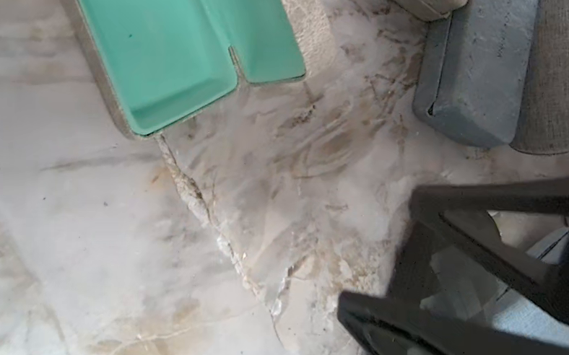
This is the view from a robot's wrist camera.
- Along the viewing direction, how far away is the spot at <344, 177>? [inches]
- Its depth is about 12.1 inches.
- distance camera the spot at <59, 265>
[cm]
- The depth is 20.5 centimetres.
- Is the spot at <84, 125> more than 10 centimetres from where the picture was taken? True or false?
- true
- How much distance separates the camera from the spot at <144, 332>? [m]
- The camera is 0.231 metres from the spot at <144, 332>.
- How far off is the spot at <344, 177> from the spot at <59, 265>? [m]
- Around 0.173 metres.
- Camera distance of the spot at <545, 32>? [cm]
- Close to 37.4 centimetres.
